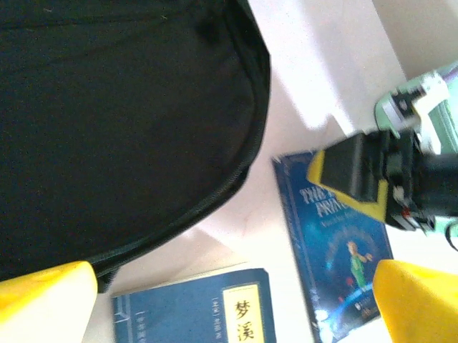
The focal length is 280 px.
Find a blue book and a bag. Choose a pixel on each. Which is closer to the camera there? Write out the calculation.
Blue book: at (225, 307), depth ≈ 24.0 cm
Bag: at (134, 101), depth ≈ 20.4 cm
Comparison: 20.4 < 24.0
Answer: bag
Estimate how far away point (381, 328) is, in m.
0.35
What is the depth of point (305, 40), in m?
0.38
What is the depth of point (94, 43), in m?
0.20
